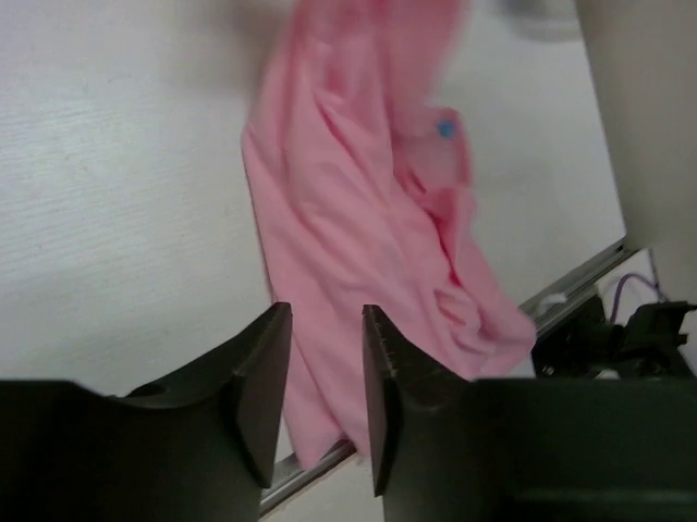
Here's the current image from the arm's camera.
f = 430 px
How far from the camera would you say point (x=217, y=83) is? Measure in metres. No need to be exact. I'd say 0.33 m.
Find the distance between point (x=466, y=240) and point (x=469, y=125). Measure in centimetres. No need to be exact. They're about 14 cm apart.
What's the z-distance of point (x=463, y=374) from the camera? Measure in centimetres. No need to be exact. About 46 cm from the camera.
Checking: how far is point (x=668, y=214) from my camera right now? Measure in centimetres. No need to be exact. 70 cm.
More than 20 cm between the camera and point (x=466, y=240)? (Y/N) Y
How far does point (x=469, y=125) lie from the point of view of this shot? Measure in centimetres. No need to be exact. Around 49 cm.
